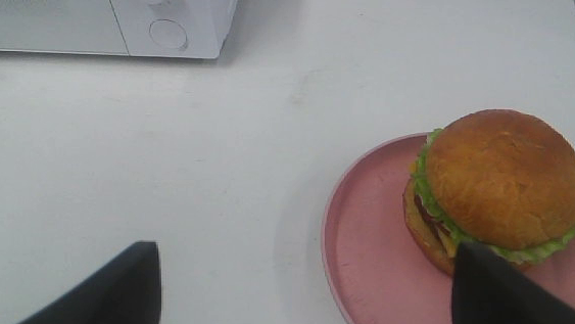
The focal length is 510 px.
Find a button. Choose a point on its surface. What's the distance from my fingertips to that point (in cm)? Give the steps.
Where the fingertips would meet: pixel (309, 276), depth ≈ 12.0 cm
Button: pixel (166, 33), depth ≈ 49.7 cm
Forward = object depth - fingertip depth = 49.7 - 12.0 = 37.7 cm
Right of the fingertips ≈ -13.8 cm
Down from the fingertips ≈ -13.9 cm
Total distance = sqrt(forward^2 + right^2 + down^2) = sqrt(37.7^2 + (-13.8)^2 + (-13.9)^2) = 42.5 cm
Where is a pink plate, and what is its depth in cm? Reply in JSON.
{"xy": [391, 295], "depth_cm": 35.9}
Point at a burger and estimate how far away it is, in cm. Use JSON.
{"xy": [497, 179], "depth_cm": 30.7}
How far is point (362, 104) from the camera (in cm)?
49.6
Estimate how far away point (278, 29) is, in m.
0.579
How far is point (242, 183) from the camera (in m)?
0.433
